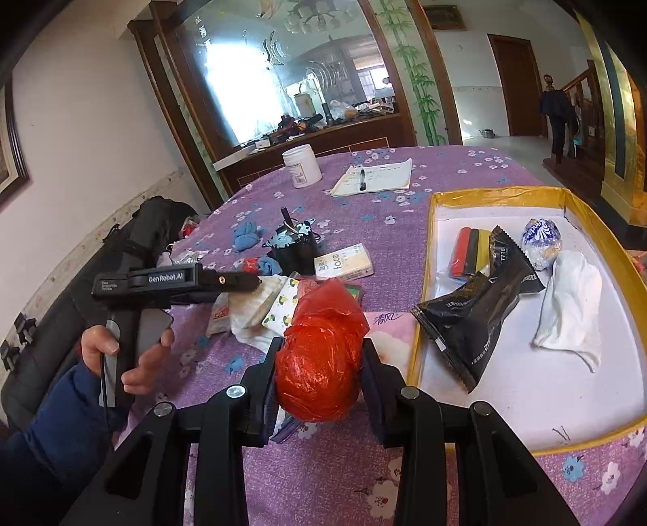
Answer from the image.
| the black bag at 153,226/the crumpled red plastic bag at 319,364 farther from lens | black bag |
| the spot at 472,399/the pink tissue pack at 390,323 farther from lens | pink tissue pack at 390,323 |
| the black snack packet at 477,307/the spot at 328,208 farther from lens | spot at 328,208 |
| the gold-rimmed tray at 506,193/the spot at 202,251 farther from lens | spot at 202,251 |
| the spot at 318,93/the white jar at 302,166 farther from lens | spot at 318,93 |
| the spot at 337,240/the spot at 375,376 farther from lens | spot at 337,240 |
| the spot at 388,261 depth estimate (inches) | 12 |
